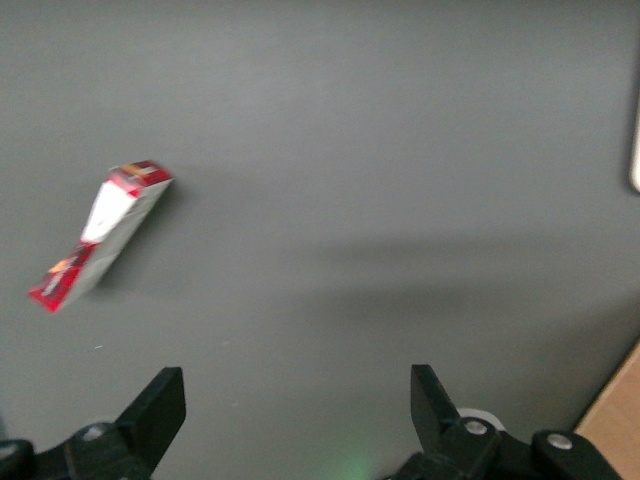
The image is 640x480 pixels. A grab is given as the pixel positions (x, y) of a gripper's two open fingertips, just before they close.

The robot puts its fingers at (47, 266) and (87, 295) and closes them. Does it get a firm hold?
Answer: No

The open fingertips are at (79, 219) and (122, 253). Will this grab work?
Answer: Yes

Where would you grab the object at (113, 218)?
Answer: [[67, 236], [120, 254]]

